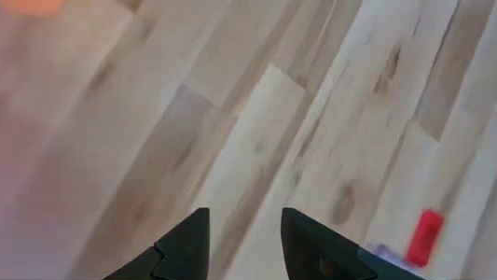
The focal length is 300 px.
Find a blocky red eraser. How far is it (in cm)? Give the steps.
Location: (431, 222)
Edge pixels: (414, 264), (435, 211)
Size in pixels = √((435 - 414)² + (264 - 211)²) = 57 px
Real size ≈ 5.1 cm
Distance from the camera = focal length × real size / size in pixels = 300 × 5.1 / 57 = 26.8 cm
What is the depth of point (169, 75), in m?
0.186
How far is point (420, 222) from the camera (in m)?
0.261
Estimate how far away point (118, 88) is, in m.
0.176
